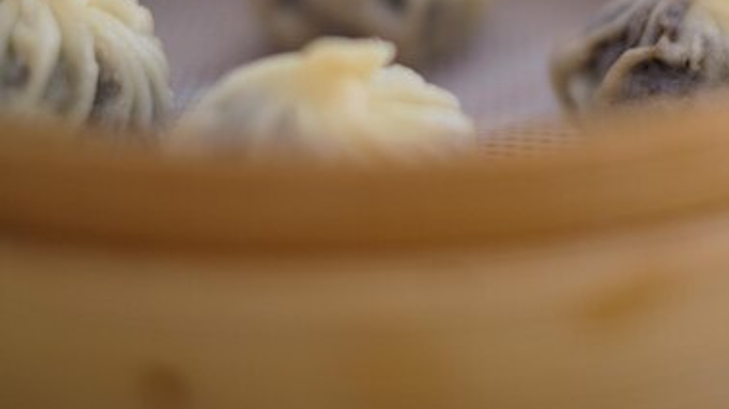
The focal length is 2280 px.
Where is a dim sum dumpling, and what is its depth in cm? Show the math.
Location: (328, 105)
Edge pixels: (186, 112), (459, 105)
Span in the image = sqrt((459 - 186)^2 + (112 - 105)^2) = 273 px
True span: about 4.3 cm
Distance = focal length * true span / span in the image = 2280 * 4.3 / 273 = 35.9 cm
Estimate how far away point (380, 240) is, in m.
0.31
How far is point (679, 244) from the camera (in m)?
0.31
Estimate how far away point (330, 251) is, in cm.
31.2
